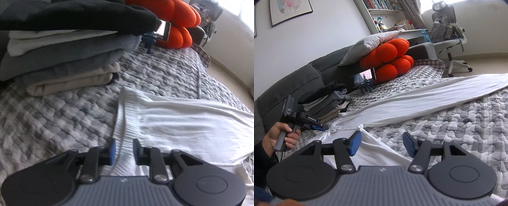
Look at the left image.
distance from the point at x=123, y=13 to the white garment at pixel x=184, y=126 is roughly 20.0 centimeters
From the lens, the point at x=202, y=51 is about 61.4 centimeters away.
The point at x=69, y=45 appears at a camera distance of 15.5 centimeters.
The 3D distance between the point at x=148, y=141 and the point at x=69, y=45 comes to 18.4 centimeters.
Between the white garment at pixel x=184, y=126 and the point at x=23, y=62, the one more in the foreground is the point at x=23, y=62.
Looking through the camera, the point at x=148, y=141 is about 17.8 centimeters away.
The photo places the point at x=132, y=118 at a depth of 20.1 centimeters.
